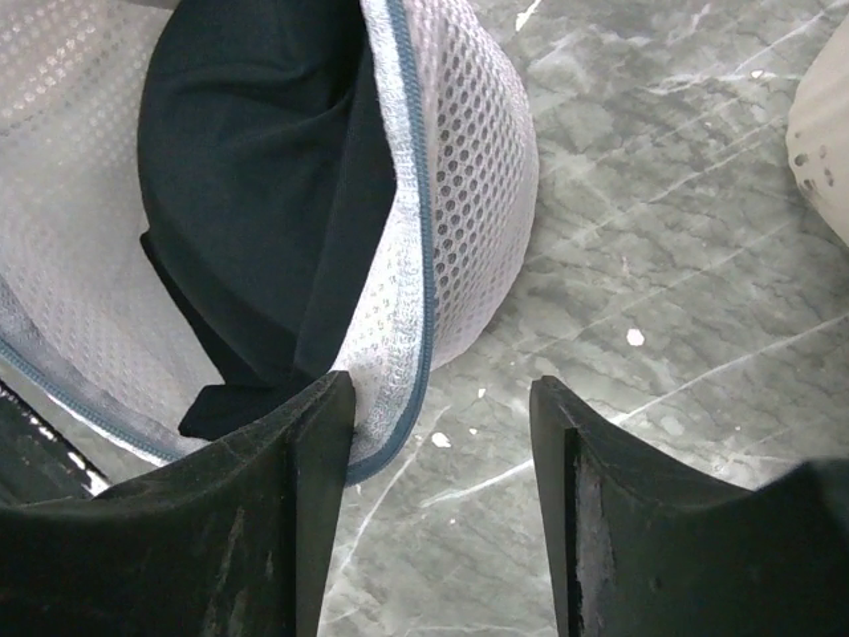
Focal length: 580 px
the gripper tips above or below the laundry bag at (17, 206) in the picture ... below
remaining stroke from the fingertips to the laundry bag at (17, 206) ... 4.9 cm
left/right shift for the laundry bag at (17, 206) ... left by 12.5 cm
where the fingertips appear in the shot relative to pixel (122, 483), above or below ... above
